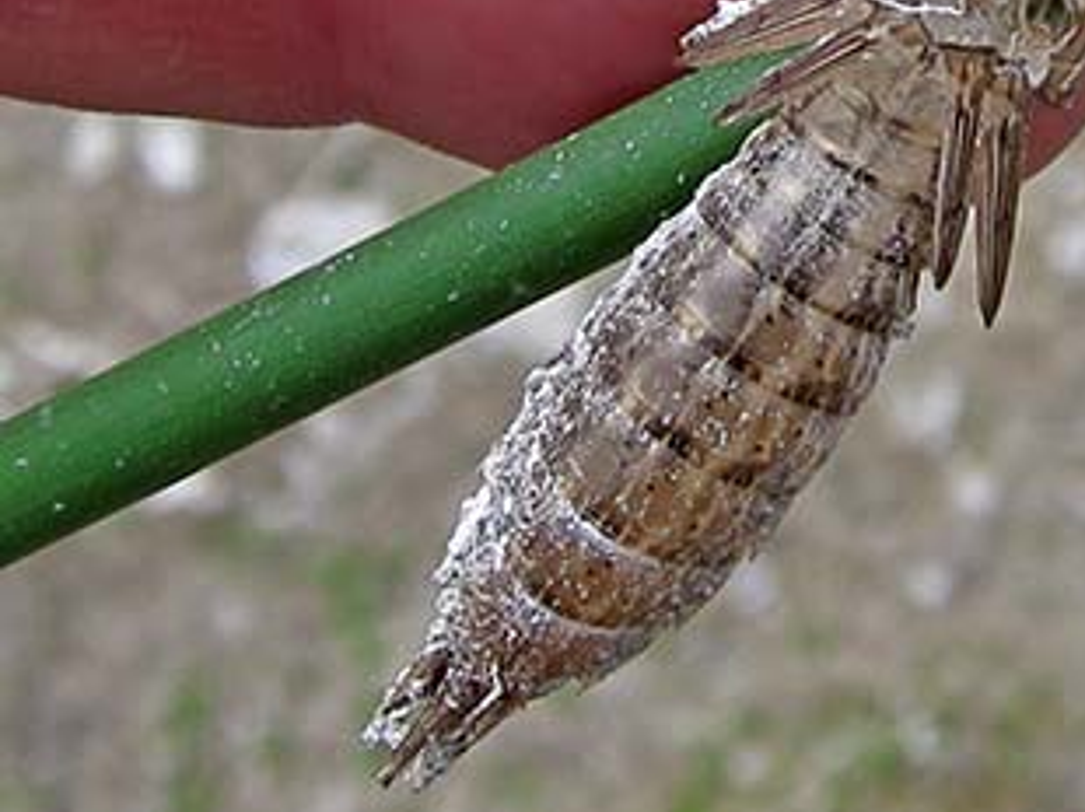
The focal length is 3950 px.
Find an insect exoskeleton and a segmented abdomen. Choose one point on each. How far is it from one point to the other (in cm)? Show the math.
Insect exoskeleton: at (852, 176), depth ≈ 12.5 cm
Segmented abdomen: at (684, 411), depth ≈ 12.5 cm
Gap in the image plane ≈ 0.9 cm
Depth gap = 12.5 − 12.5 = 0.0 cm
Distance = √(gap in the image plane² + depth gap²) = √(0.9² + 0.0²) = 0.9 cm
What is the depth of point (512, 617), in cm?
12.8
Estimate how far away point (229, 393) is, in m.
0.113
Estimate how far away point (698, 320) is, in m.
0.124
